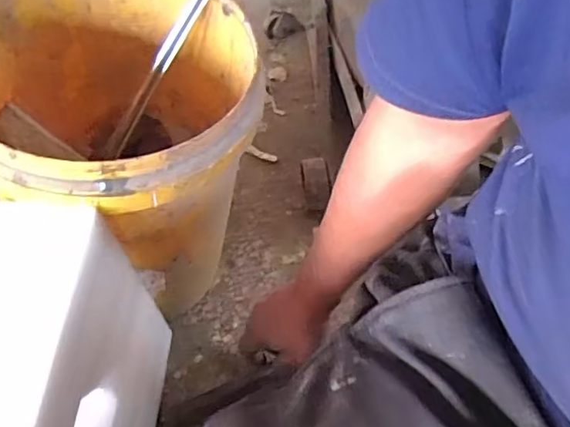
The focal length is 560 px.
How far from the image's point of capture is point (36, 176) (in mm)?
441

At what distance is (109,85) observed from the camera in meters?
0.74

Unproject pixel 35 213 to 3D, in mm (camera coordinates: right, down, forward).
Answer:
(-216, 0, 465)

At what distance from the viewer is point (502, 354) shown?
1.168ft

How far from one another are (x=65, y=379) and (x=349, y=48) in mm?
614

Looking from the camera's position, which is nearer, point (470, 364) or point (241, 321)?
point (470, 364)

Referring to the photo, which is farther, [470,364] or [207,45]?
[207,45]

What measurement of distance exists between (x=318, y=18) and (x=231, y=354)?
596mm

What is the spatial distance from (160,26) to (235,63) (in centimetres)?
14.2

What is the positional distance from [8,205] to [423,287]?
0.35m

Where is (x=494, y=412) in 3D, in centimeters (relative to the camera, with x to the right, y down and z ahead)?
(11.7, 11.3, 35.0)

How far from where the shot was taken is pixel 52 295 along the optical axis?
1.487 feet

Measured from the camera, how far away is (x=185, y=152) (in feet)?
1.52

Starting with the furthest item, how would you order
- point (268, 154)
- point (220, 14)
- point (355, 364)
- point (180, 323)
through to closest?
point (268, 154), point (180, 323), point (220, 14), point (355, 364)

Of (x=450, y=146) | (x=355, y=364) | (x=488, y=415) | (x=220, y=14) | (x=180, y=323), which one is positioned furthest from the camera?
(x=180, y=323)

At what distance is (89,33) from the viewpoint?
65.9cm

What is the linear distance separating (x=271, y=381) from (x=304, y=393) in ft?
1.13

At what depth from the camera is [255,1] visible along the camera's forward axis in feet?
3.95

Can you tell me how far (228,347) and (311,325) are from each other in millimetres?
181

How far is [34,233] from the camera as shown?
46.2 cm

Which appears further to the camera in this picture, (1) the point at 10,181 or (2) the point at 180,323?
(2) the point at 180,323

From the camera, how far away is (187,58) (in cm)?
67.9

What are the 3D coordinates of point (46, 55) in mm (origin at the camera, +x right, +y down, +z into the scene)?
(-289, -191, 640)
